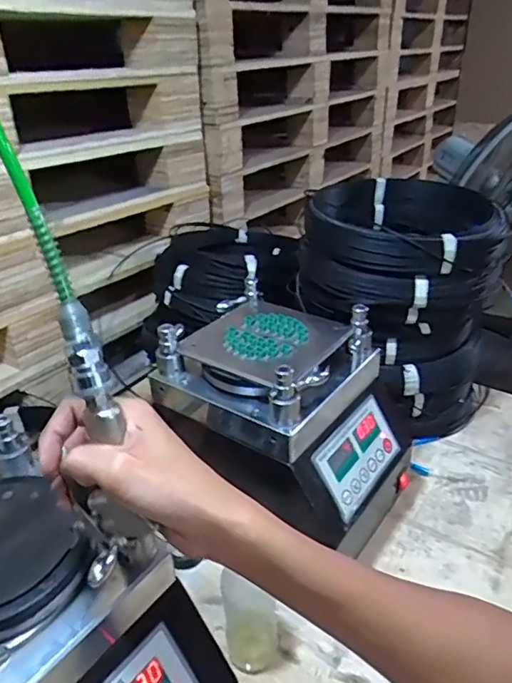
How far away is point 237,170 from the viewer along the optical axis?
1.295m

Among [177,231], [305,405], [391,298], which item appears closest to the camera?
[305,405]

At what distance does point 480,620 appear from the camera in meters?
0.349

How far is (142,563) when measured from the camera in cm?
43.5

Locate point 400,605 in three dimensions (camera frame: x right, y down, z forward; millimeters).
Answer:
(90, 164, 332)

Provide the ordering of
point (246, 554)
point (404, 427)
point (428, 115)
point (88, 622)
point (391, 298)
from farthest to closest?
point (428, 115) → point (404, 427) → point (391, 298) → point (88, 622) → point (246, 554)

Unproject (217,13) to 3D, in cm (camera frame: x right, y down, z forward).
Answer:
(-8.1, -69.6, 113.9)

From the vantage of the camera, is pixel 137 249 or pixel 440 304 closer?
pixel 440 304

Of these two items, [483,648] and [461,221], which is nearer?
[483,648]

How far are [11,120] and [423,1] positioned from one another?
1.474 m

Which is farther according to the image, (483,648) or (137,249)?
(137,249)

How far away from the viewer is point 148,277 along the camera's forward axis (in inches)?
43.86

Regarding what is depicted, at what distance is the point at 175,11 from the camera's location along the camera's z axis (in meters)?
1.029

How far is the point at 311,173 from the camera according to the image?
1.626m

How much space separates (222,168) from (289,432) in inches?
33.00

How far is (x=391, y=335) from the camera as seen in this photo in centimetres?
82.6

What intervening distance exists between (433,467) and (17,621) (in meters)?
0.670

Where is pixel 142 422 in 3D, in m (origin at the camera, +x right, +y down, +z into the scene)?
(-0.072, 0.052, 0.343)

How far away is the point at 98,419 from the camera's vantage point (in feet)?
1.084

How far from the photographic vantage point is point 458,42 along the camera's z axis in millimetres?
2098

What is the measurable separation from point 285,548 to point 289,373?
26.1 cm

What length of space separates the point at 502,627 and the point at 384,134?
1.906 metres

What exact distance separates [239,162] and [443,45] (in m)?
1.276
